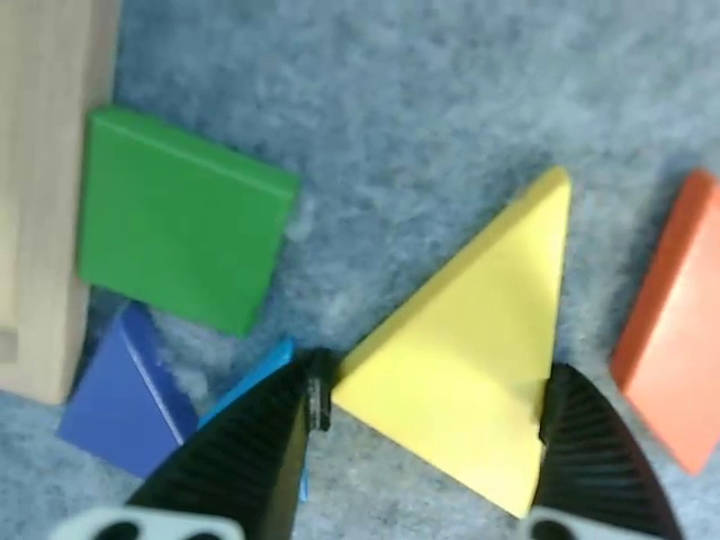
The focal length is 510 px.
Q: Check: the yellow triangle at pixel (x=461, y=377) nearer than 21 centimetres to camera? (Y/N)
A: Y
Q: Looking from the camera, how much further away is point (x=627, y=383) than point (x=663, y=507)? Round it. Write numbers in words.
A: Three centimetres
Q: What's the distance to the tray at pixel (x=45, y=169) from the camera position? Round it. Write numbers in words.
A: Nine centimetres
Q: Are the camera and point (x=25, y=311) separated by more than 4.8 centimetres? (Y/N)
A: Y
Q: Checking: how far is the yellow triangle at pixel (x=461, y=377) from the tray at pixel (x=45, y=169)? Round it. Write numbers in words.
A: Nine centimetres
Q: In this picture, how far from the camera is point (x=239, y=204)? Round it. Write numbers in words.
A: Nine centimetres
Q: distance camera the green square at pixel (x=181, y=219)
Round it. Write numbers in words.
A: Nine centimetres
